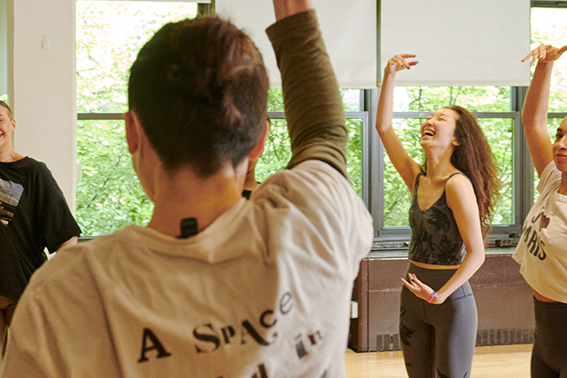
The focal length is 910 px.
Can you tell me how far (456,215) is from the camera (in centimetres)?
350

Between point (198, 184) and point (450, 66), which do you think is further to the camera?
point (450, 66)

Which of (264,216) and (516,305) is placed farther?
(516,305)

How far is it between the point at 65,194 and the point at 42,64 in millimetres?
861

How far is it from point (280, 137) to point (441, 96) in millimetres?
1344

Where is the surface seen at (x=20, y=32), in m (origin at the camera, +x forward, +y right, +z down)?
(5.92, -1.72, -1.02)

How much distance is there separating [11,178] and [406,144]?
14.3 feet

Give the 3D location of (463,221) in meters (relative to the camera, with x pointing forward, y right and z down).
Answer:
(3.47, 0.67, 0.12)

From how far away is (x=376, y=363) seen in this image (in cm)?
639

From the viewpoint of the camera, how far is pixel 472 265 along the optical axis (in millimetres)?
3361

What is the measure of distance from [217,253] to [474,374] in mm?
5474

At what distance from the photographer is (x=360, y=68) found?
23.5 ft

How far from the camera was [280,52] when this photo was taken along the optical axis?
1.17m

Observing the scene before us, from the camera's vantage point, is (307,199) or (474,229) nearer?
(307,199)

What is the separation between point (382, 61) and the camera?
7.26 meters

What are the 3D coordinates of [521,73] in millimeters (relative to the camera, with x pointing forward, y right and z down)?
(7565, 1919, -932)

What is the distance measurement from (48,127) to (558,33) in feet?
14.3

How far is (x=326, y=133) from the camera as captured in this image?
3.76 ft

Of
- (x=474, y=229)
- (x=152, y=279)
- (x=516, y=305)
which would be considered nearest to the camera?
(x=152, y=279)

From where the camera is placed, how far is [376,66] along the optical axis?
7198mm

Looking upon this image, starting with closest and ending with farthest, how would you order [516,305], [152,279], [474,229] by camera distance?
[152,279], [474,229], [516,305]

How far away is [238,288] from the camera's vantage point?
94 cm

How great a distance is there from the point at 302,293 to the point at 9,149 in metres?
2.97
